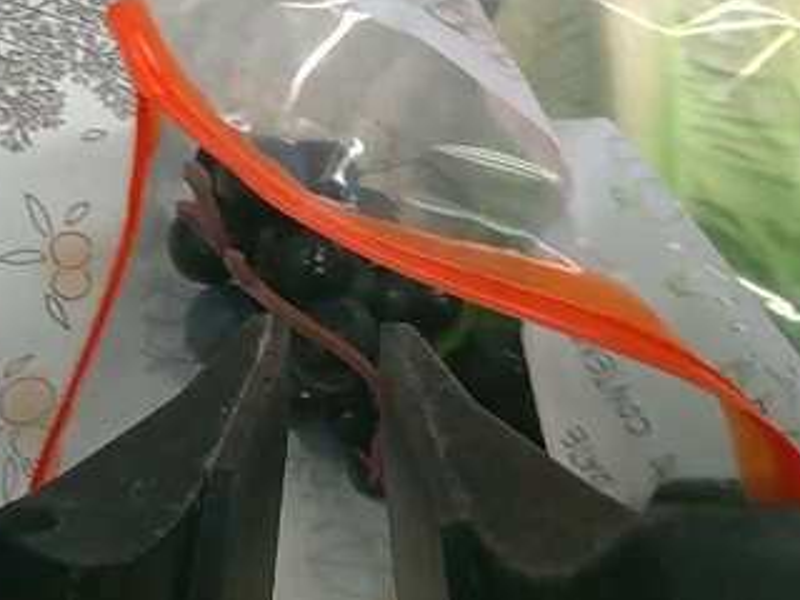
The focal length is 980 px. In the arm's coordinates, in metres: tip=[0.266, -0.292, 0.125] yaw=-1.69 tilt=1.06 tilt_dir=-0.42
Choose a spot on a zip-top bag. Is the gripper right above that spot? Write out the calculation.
Zip-top bag: pixel (361, 96)
Going straight down, the gripper lands at: (137, 339)
Offset right in the picture ≈ -0.002 m
Offset up in the picture ≈ 0.035 m
Picture right, in the arm's axes = (cos(yaw), sin(yaw)) = (cos(-1.69), sin(-1.69)) = (-0.119, -0.993)
Picture up, in the arm's axes = (-sin(yaw), cos(yaw)) = (0.993, -0.119)
Move = offset right * picture right + offset up * picture up = -0.002 * (-0.119, -0.993) + 0.035 * (0.993, -0.119) = (0.035, -0.002) m
Goal = tip + move = (0.266, -0.292) + (0.035, -0.002) = (0.301, -0.294) m
Distance to move = sqrt(0.035^2 + (-0.002)^2) = 0.035 m
Lined up (within 0.02 m)? 0.035 >= 0.02, so no
